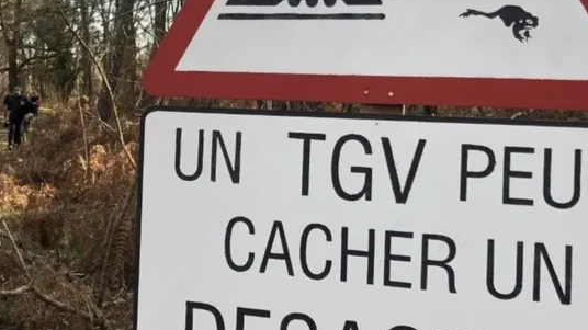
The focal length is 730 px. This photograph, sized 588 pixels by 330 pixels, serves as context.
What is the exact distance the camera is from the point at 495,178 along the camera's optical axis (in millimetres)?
1177

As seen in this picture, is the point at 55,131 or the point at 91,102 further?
the point at 55,131

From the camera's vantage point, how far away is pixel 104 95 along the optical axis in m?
7.84

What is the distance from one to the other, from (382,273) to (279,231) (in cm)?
18

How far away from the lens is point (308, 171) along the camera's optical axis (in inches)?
48.5

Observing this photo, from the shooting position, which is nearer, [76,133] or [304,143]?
[304,143]

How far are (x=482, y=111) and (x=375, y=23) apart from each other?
3.71m

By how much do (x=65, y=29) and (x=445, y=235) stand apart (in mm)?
4434

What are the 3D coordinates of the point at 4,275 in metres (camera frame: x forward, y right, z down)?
(5.25, -2.15, 0.83)

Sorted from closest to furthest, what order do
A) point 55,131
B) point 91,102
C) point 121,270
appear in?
point 121,270, point 91,102, point 55,131

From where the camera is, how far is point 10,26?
190 inches

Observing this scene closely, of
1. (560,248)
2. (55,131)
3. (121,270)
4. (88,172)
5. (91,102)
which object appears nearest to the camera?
(560,248)

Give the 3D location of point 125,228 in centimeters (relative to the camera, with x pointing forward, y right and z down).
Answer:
(536, -126, 48)

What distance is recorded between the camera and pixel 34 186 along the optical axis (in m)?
9.04

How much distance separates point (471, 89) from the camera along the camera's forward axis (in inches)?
48.0

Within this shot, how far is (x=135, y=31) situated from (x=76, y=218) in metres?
2.12

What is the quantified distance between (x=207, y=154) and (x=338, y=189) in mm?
236

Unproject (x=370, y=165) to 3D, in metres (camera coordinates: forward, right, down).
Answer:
(1.21, 0.12, 0.00)

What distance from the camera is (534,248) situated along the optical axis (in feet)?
3.83

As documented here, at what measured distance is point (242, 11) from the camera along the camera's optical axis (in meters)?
1.31

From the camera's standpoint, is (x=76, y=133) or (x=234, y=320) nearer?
(x=234, y=320)

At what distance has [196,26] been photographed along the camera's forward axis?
1.33 m

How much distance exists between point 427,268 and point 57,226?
234 inches
